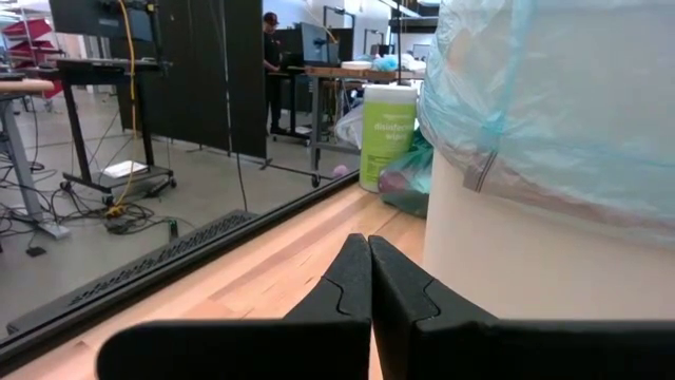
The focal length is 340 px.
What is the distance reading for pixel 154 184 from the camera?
9.258 feet

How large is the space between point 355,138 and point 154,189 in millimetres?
1702

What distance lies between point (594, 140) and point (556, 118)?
0.071 feet

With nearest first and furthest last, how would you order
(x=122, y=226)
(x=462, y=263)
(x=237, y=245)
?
(x=462, y=263) < (x=237, y=245) < (x=122, y=226)

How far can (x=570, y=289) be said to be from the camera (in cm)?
22.0

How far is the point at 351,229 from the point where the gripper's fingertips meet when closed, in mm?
443

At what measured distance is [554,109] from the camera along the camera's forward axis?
0.184 metres

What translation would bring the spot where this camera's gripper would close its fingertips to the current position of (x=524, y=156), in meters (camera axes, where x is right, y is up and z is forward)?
(0.096, 0.040, 0.085)

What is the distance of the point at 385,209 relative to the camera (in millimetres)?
640

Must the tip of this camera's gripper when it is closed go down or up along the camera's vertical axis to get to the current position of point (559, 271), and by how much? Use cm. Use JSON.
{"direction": "down", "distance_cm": 3.1}

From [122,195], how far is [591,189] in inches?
115.17

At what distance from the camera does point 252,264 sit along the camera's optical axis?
0.445 meters

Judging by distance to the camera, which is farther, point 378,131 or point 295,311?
point 378,131

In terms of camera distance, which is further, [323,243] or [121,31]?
[121,31]

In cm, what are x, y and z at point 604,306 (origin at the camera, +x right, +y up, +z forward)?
(16.6, -7.1, 21.2)

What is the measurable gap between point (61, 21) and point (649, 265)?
9.406 ft

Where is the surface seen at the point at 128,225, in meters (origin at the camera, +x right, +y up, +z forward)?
(-1.394, -0.207, 2.225)

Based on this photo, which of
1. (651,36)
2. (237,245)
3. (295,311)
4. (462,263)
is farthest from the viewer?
(237,245)

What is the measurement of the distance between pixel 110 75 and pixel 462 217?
2.896 m

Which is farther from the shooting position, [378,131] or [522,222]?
[378,131]

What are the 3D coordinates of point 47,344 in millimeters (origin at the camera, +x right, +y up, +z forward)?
(-263, -136, 304)

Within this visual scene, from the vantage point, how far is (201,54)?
3507 millimetres

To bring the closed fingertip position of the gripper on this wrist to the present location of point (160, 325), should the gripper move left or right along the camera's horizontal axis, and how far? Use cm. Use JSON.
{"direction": "left", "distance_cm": 2.8}

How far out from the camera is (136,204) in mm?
2557

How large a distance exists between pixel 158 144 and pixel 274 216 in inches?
164.87

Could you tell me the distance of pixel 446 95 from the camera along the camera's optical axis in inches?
8.74

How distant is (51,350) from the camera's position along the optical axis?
302 mm
